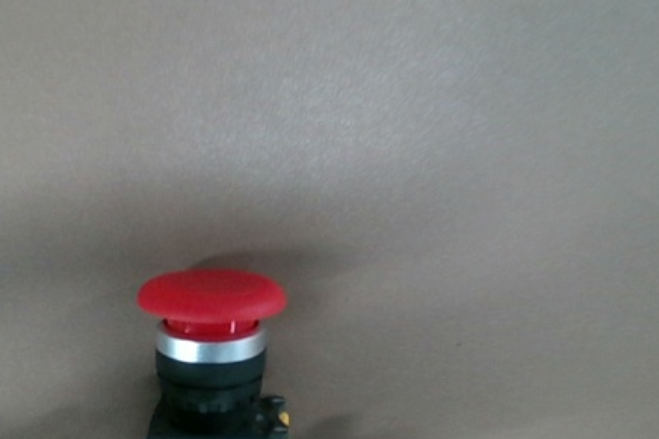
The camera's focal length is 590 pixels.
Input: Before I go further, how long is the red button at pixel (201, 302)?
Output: ~1.5 inches.
